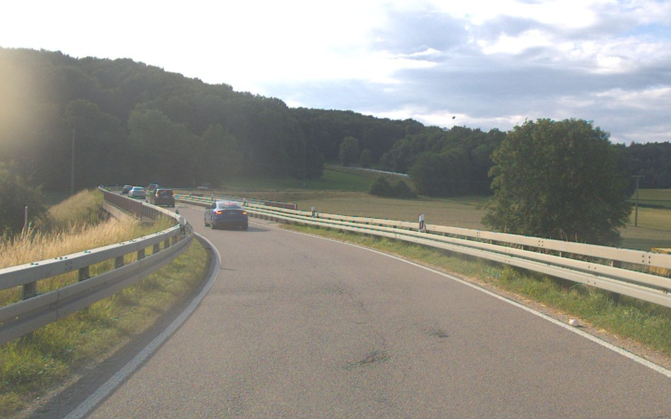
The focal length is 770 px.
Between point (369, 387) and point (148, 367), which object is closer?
point (369, 387)

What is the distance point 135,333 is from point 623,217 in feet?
160

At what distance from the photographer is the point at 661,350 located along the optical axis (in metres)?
7.85

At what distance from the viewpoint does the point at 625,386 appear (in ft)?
20.8

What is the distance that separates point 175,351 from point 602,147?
156 ft

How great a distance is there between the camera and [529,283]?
13.4m

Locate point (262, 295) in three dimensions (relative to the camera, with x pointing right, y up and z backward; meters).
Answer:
(-1.28, -1.44, -13.59)

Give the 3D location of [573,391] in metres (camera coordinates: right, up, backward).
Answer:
(1.96, -1.43, -6.25)

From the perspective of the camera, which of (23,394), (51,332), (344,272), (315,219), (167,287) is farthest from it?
(315,219)

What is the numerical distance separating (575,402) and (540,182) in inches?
1937

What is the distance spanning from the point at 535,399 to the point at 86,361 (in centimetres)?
447

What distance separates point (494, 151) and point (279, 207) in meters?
16.7

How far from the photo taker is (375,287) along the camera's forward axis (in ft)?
47.3

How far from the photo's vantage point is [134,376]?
7.31 m

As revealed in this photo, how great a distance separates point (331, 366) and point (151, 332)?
331cm

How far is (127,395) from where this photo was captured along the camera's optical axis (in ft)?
21.6

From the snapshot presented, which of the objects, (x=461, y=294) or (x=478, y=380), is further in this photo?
(x=461, y=294)

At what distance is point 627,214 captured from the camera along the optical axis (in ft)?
174

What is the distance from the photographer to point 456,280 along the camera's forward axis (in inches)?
607

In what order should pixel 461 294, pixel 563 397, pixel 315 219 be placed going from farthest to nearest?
pixel 315 219, pixel 461 294, pixel 563 397

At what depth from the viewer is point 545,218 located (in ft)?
173

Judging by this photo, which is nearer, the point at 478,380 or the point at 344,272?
the point at 478,380

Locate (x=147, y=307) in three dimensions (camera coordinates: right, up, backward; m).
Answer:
(-2.81, -1.41, -11.70)
